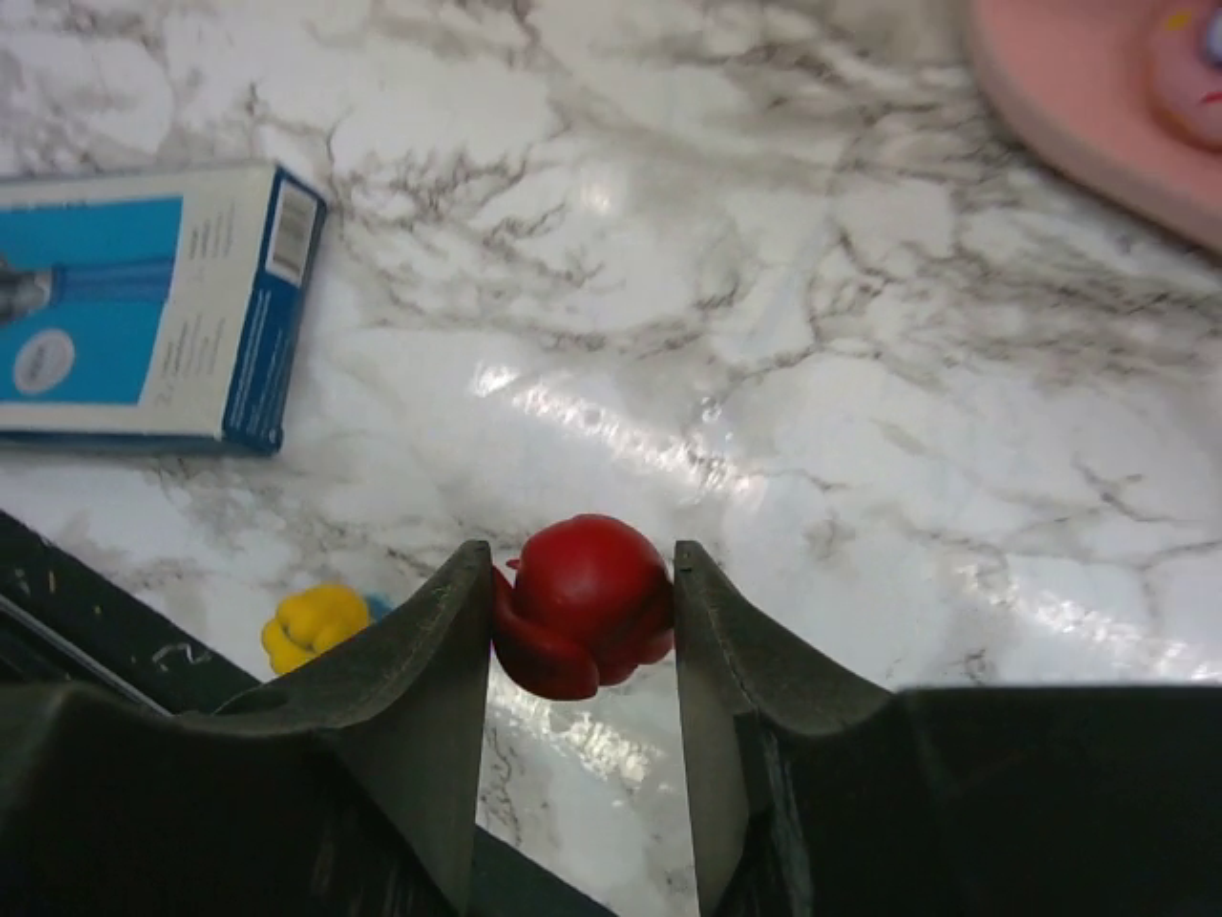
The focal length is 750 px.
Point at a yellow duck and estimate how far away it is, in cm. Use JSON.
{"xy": [316, 619], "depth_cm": 23.0}
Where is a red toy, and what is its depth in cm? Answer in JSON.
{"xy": [587, 616], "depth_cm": 13.6}
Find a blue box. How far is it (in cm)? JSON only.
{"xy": [155, 287], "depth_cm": 29.6}
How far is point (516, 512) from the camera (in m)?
0.276
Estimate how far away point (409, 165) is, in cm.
31.7
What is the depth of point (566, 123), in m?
0.305
